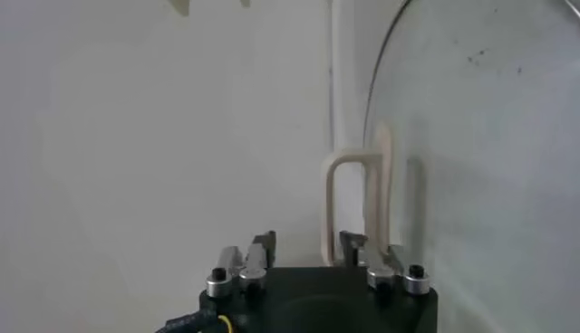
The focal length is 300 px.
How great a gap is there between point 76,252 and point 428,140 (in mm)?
780

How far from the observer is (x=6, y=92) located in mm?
587

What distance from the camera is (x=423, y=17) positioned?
19.9 centimetres

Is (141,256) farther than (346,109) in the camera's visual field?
Yes

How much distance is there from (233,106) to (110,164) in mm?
293

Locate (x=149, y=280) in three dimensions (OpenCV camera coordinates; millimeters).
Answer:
(-337, 260, 693)

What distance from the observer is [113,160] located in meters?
0.626

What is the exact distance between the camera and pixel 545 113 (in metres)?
0.114

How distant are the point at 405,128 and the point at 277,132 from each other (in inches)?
15.96

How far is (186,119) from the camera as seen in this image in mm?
611

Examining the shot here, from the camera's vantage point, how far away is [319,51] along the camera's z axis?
1.918 ft

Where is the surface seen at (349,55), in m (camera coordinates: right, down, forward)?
(0.082, -0.165, 0.430)

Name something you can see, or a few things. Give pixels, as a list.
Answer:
- handle [329, 209]

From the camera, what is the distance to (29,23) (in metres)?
0.562

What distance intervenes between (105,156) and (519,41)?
0.701 metres

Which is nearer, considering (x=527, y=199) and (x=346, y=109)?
(x=527, y=199)

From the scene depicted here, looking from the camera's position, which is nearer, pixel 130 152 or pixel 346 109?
pixel 346 109

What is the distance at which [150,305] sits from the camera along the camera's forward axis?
0.709 metres
